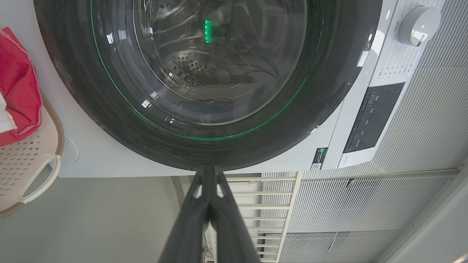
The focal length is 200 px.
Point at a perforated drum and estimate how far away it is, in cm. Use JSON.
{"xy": [192, 70], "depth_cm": 36.7}
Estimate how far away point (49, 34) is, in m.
0.275
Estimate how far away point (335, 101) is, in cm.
31.3
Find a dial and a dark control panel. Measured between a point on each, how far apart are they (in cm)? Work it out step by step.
Dial: at (420, 19), depth: about 27.0 cm
Dark control panel: at (374, 117), depth: about 38.4 cm
Offset in the image plane: about 13.4 cm
Depth offset = 38.4 - 27.0 = 11.4 cm
Total distance = sqrt(offset in the image plane^2 + depth offset^2) = sqrt(13.4^2 + 11.4^2) = 17.6 cm
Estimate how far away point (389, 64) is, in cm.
32.2
